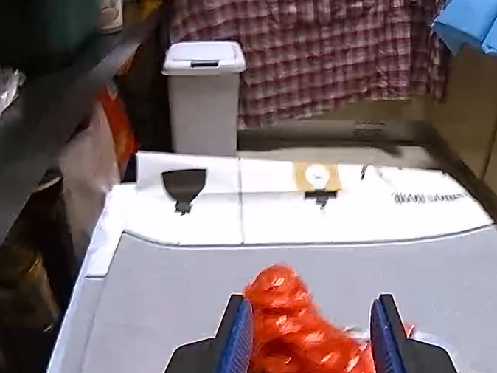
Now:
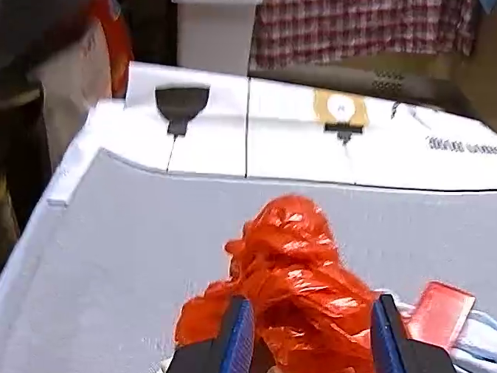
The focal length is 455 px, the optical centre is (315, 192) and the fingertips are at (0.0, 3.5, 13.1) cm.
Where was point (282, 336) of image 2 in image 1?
[275, 363]
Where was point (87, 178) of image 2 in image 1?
[116, 255]
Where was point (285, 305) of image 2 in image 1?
[275, 342]
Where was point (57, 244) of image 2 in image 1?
[100, 311]
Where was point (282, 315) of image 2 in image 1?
[274, 349]
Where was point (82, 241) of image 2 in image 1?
[118, 308]
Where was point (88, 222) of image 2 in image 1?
[120, 292]
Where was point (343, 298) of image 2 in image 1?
[313, 335]
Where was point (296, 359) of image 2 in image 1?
out of view
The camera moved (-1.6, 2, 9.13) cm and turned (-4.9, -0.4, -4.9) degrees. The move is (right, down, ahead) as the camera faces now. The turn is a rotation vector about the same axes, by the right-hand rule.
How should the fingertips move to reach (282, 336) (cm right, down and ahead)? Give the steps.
Same point in image 1: (275, 363)
Lens distortion: too large to triangulate
Depth by eye ≈ 18.4 cm
Right of the camera ≈ -1.4 cm
Down from the camera ≈ 6.0 cm
Offset = (right, down, depth) − fingertips = (-1.4, 6.0, 18.4) − (0.0, 3.5, 13.1) = (-1.4, 2.5, 5.3) cm
Between the fingers? no
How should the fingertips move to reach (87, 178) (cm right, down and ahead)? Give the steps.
Same point in image 1: (116, 255)
Lens distortion: too large to triangulate
Depth by eye ≈ 32.6 cm
Right of the camera ≈ -18.0 cm
Down from the camera ≈ -1.1 cm
Offset = (right, down, depth) − fingertips = (-18.0, -1.1, 32.6) − (0.0, 3.5, 13.1) = (-18.0, -4.6, 19.5) cm
Between the fingers? no
